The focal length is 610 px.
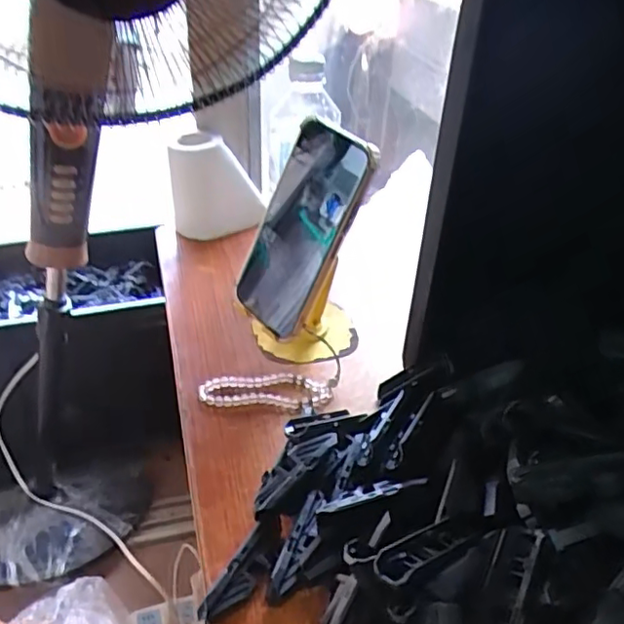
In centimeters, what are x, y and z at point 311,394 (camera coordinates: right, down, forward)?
(0.0, 6.6, 48.8)

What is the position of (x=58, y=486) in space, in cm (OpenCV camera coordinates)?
(-44.3, 30.3, 106.3)

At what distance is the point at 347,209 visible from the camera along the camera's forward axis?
450mm

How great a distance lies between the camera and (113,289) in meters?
1.290

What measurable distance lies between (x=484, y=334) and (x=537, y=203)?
0.128 m

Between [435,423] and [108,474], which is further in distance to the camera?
[108,474]

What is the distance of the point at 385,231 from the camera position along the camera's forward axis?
1088 mm

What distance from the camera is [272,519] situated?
0.366 metres

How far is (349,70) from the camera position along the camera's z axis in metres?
2.254

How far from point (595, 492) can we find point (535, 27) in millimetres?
287

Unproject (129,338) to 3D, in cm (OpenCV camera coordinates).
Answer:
(-31.0, 4.6, 103.5)

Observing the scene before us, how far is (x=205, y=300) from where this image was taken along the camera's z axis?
0.603 m

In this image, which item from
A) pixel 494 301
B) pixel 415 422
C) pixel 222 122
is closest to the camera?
pixel 415 422

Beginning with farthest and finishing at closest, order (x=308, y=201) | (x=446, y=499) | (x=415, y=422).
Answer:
(x=308, y=201)
(x=415, y=422)
(x=446, y=499)

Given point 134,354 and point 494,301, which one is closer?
point 494,301

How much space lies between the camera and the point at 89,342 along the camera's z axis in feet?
3.406

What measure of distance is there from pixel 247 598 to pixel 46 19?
0.483 m

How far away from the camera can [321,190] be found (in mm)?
476

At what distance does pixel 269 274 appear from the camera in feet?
1.651

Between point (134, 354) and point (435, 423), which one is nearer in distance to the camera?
point (435, 423)

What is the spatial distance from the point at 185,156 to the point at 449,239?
1.012 ft

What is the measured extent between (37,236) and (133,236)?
1.739 feet

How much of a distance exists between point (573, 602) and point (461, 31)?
1.018 ft
